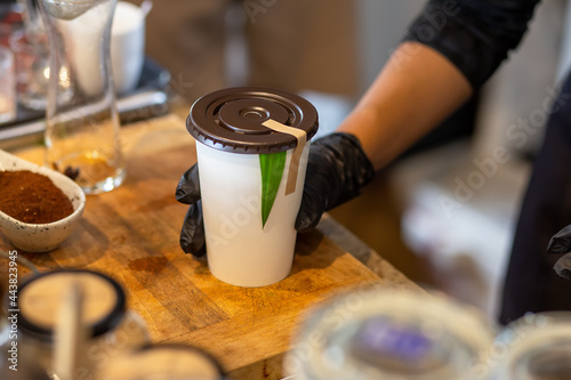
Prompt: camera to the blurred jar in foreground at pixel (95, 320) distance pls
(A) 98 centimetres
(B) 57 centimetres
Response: (B) 57 centimetres

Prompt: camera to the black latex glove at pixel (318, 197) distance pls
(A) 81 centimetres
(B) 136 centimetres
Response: (A) 81 centimetres

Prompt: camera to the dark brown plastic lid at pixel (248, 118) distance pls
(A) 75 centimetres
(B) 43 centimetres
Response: (A) 75 centimetres

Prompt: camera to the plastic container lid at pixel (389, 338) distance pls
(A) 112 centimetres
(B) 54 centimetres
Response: (B) 54 centimetres

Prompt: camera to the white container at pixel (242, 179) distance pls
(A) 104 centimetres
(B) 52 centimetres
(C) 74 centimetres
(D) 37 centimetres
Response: (C) 74 centimetres

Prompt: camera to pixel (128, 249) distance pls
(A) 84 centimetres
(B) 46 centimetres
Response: (A) 84 centimetres

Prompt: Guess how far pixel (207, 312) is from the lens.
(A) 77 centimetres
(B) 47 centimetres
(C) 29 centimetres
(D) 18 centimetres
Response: (A) 77 centimetres

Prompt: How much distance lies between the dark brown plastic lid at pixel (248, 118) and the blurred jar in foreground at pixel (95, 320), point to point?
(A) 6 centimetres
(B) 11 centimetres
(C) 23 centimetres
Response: (C) 23 centimetres

